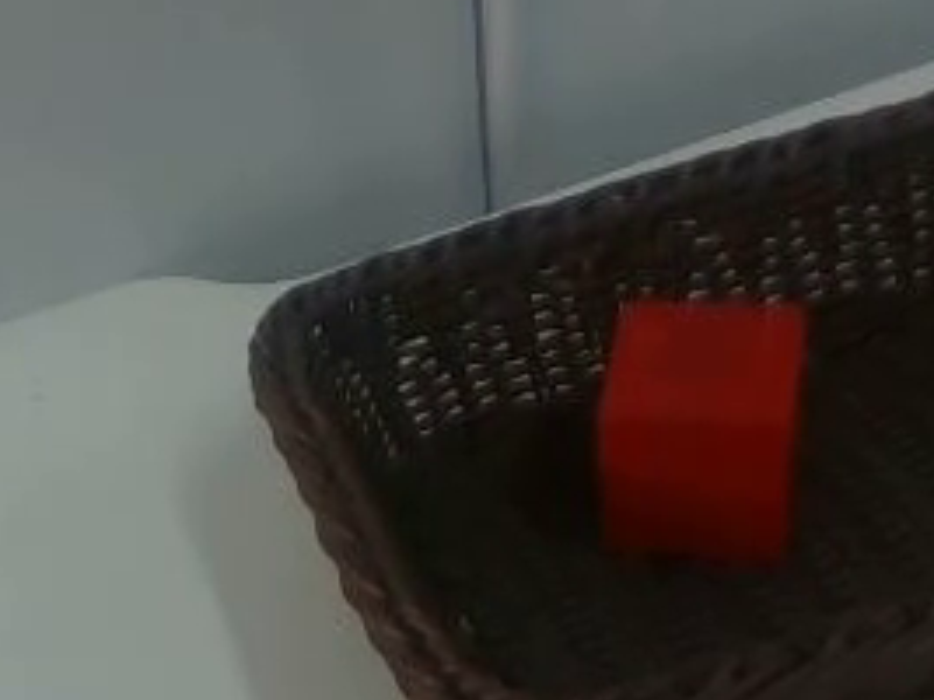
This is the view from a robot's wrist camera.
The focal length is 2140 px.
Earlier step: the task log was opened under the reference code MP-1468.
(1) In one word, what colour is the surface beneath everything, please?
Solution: White
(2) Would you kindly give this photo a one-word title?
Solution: Basket
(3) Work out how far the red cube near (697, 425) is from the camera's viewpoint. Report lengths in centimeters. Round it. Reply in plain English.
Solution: From where the picture was taken, the red cube near (697, 425) is about 55 cm away.
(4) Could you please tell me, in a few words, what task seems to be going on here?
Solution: Placing or picking up an object
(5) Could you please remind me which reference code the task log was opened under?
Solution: The task log was opened under the reference code MP-1468.
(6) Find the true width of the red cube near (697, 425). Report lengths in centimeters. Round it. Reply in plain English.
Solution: The red cube near (697, 425) has a width of 5 cm.
